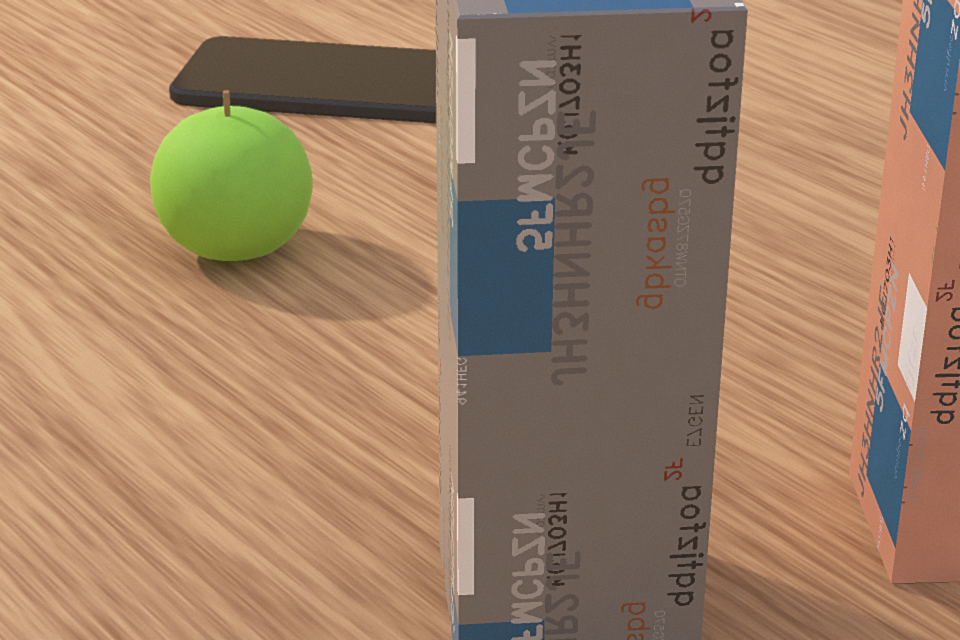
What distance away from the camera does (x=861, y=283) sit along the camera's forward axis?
31.11 inches

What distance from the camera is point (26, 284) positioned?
787 millimetres

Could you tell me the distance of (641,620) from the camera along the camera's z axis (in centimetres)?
57.1

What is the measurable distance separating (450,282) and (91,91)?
468 millimetres

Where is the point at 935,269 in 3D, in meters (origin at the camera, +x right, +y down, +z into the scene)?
(0.129, -0.014, 0.564)

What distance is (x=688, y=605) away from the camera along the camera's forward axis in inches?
22.43

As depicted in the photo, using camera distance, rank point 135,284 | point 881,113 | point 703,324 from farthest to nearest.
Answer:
point 881,113 > point 135,284 > point 703,324

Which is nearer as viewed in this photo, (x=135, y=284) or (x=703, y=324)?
(x=703, y=324)

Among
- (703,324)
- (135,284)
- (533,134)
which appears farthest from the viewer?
(135,284)

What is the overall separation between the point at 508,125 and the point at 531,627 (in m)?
0.157

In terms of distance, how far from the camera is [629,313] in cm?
52.0

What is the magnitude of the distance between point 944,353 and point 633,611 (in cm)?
11.7

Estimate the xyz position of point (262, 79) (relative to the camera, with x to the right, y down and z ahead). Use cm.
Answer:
(-10.4, -11.5, 94.9)

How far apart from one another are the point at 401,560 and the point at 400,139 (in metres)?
0.323

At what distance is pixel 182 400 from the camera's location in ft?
2.335

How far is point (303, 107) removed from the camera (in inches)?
36.63

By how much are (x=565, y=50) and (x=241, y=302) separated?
31.9 centimetres

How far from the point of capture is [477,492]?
0.543 meters

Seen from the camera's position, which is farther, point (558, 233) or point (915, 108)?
point (915, 108)

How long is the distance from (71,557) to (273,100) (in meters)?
0.352

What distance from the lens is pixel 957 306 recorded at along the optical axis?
570mm

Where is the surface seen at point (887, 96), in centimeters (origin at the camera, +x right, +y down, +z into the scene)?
(19.6, -10.7, 95.5)
